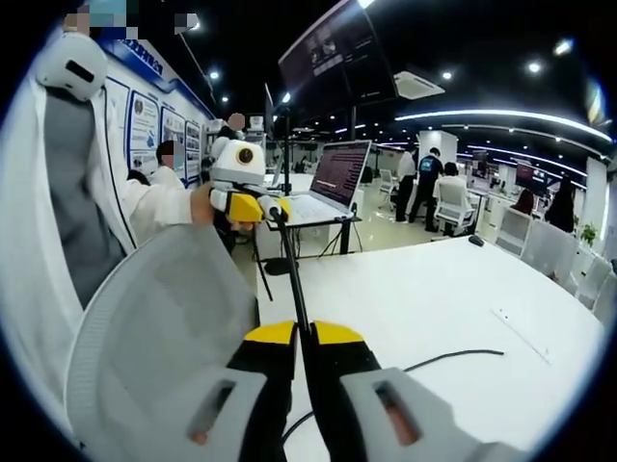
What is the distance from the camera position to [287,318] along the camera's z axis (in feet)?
1.329

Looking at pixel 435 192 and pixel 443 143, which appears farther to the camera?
pixel 443 143

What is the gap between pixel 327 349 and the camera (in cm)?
8.2

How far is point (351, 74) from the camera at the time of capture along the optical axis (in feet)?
1.497

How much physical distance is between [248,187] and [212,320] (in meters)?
0.228

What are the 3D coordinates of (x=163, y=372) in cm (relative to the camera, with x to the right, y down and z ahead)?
(-17.3, 16.7, 15.1)

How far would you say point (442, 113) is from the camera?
333.2 centimetres

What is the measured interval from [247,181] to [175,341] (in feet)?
0.805

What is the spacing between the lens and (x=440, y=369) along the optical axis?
9.79 inches

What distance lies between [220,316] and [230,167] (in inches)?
9.89

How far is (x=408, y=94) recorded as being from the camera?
2.672m

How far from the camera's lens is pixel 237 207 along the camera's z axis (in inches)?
8.41

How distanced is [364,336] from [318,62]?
820 millimetres

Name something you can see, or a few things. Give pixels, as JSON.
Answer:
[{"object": "cable", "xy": [295, 278]}]

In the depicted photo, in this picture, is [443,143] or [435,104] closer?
[435,104]

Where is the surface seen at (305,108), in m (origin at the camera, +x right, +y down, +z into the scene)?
(-0.013, -0.529, 0.751)

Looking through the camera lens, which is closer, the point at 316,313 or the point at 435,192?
the point at 316,313

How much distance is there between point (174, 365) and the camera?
0.174 m
